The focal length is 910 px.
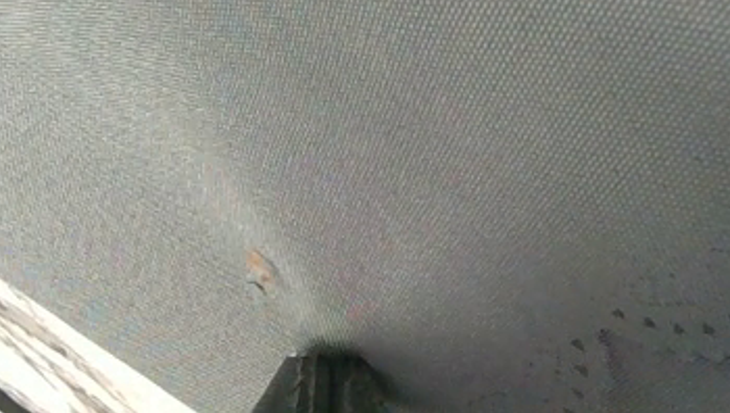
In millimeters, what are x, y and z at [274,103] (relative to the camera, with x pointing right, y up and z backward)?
(-11, 12, -106)

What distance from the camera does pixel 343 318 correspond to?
0.130 meters

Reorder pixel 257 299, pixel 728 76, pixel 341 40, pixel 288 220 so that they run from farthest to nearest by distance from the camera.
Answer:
pixel 257 299
pixel 288 220
pixel 341 40
pixel 728 76

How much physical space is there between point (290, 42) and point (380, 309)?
42 millimetres

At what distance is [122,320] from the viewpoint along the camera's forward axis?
165 mm

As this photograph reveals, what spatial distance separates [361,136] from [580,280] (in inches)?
1.13

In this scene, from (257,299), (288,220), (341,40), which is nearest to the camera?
(341,40)

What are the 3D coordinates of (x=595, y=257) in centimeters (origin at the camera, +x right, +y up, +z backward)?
(2.4, -0.5, -9.4)

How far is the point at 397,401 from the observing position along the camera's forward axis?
0.139 m

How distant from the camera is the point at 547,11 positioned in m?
0.077

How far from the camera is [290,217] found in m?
0.121

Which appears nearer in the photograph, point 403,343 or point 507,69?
point 507,69

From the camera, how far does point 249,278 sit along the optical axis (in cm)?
13.8

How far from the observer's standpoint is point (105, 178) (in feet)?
0.464

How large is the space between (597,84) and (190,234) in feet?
0.257

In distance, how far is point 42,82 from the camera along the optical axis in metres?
0.132

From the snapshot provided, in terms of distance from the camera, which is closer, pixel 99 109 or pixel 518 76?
pixel 518 76

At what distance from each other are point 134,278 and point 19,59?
0.042 meters

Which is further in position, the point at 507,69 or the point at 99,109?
the point at 99,109

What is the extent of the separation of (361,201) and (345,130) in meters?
0.011

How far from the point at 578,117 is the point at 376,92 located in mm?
23

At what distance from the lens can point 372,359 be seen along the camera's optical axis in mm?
134

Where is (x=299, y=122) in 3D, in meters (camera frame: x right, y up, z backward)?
(-0.008, 0.010, -0.106)
